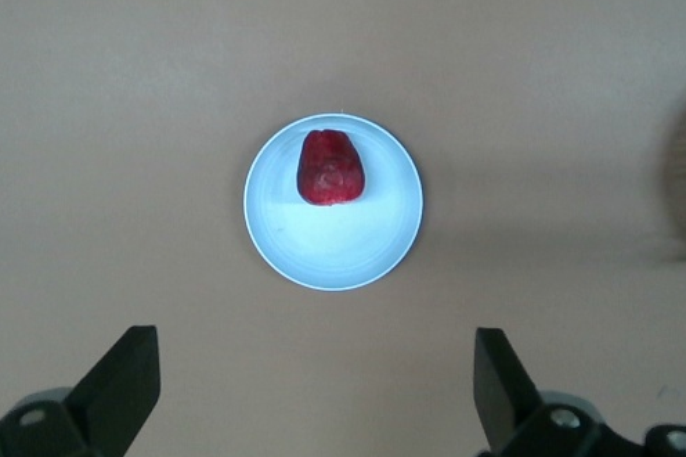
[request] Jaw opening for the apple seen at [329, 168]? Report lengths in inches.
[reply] 2.5
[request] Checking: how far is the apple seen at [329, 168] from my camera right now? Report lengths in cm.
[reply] 52.6
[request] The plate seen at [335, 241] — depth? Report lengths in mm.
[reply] 618
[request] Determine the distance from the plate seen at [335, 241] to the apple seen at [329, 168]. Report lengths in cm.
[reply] 12.5
